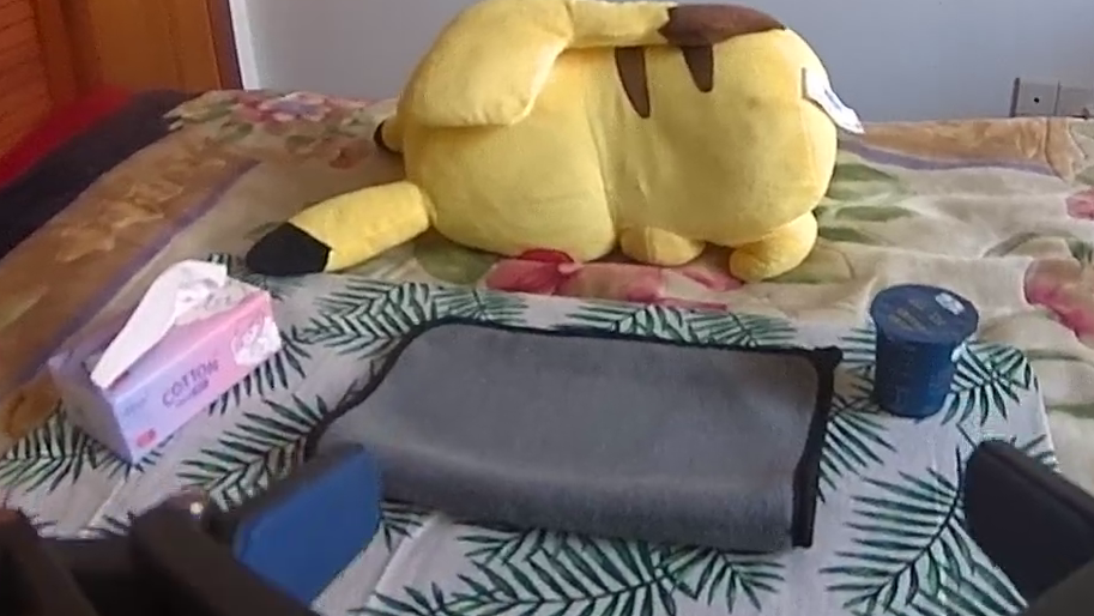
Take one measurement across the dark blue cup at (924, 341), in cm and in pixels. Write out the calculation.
Physical size: about 8.3 cm
Opposite edges: (924, 285), (924, 417)
Size in the image = 417 - 285 = 132 px
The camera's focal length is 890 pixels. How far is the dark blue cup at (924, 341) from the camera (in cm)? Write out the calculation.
Distance from the camera = focal length * physical size / size in the image = 890 * 8.3 / 132 = 56.0 cm
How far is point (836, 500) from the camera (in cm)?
47.6
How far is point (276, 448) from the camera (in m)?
0.508
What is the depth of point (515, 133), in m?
0.715
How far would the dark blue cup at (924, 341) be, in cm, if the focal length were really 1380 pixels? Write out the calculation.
Distance from the camera = focal length * physical size / size in the image = 1380 * 8.3 / 132 = 86.8 cm
